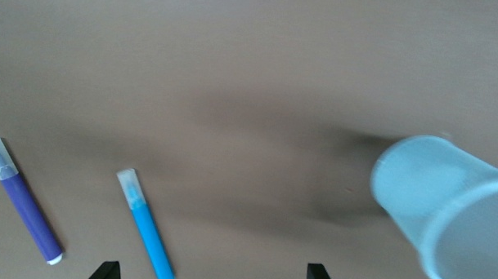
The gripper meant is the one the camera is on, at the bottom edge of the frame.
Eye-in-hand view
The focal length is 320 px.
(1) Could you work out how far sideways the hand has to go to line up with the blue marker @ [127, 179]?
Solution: left 8.7cm
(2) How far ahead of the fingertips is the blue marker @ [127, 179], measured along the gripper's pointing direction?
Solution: 12.4cm
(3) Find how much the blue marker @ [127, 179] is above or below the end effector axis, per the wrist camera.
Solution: up 2.5cm
